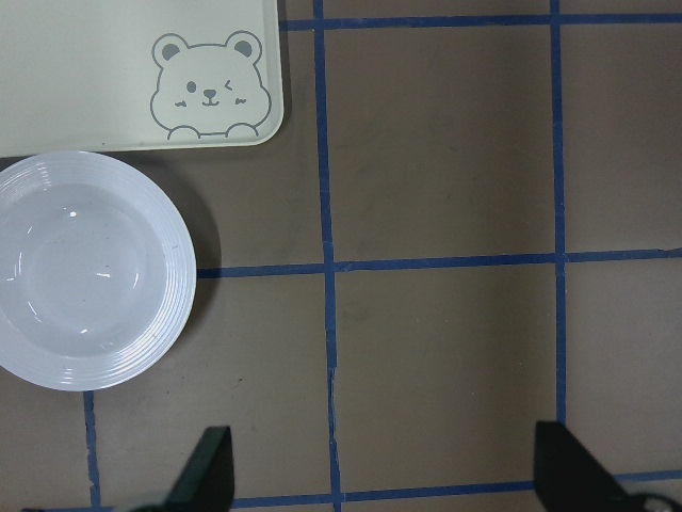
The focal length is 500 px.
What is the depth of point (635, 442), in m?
0.524
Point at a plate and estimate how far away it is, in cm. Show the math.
Pixel: (98, 264)
Endpoints: (98, 155), (98, 388)
Size in pixels = 388 - 155 = 233 px
Physical size ≈ 21.8 cm
Distance from the camera = focal length · physical size / size in pixels = 500 · 21.8 / 233 = 46.8 cm
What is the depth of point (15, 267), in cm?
47.2
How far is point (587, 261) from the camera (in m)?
0.510
